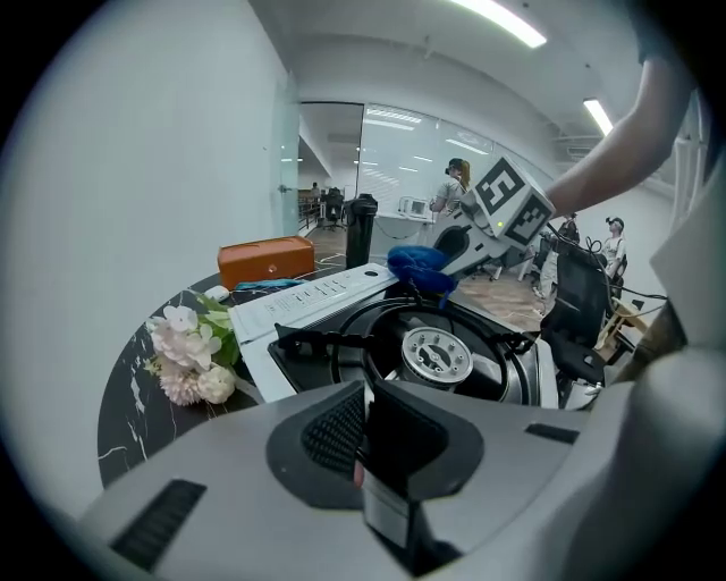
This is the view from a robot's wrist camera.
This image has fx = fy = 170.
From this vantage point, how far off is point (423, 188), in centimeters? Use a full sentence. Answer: The estimated depth of point (423, 188) from the camera is 227.4 centimeters.
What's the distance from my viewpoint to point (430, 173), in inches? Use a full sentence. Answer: From where the picture was taken, point (430, 173) is about 84.7 inches away.
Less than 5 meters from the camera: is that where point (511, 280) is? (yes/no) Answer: Yes
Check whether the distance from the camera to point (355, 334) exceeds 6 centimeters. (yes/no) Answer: Yes
